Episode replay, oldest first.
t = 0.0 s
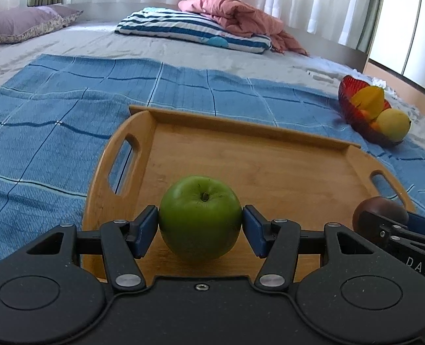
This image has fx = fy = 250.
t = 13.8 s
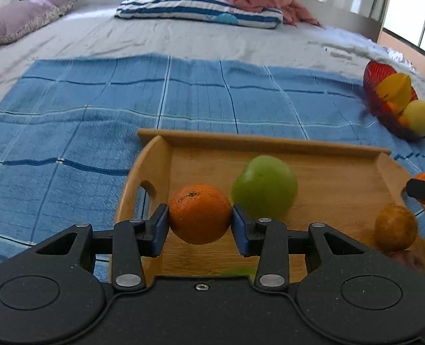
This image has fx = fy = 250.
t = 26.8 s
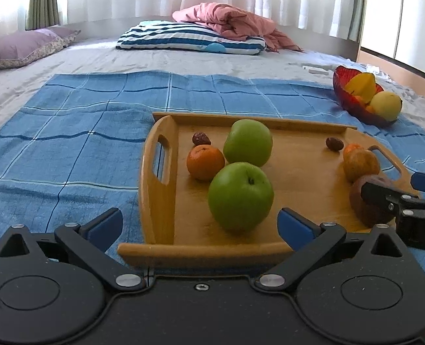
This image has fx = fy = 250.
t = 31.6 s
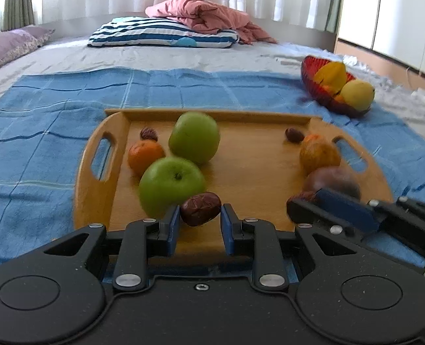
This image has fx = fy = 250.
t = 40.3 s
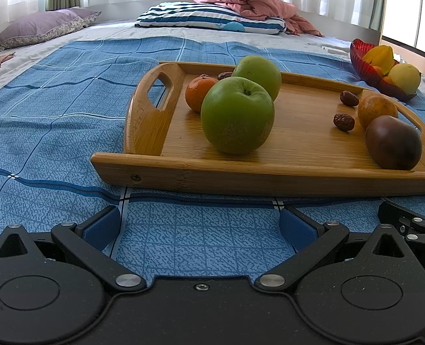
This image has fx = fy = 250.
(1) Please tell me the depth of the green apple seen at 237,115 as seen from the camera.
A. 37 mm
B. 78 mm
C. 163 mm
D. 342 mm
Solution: C.
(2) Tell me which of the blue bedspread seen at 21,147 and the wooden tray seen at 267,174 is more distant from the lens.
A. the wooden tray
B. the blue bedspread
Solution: B.
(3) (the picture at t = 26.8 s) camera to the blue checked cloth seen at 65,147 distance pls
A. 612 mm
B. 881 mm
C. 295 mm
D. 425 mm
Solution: C.
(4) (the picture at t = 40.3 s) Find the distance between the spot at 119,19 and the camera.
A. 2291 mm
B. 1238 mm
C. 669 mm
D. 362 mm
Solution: B.
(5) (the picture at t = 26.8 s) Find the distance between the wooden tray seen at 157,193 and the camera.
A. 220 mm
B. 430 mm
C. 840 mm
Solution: A.
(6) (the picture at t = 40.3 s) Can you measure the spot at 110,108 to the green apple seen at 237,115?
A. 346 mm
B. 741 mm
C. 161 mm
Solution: C.
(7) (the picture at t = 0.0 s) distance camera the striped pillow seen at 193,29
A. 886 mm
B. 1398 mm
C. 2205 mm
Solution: A.
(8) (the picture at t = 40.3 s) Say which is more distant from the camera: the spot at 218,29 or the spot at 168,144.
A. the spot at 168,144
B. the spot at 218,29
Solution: B.
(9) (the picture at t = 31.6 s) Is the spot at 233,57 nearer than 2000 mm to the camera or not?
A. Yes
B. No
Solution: A.
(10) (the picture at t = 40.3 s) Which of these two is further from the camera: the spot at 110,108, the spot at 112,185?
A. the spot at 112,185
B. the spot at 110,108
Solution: B.
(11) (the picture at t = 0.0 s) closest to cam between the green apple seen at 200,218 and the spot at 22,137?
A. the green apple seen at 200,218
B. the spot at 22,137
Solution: A.
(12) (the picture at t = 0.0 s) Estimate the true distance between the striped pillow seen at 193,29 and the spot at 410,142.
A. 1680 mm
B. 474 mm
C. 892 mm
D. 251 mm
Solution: C.
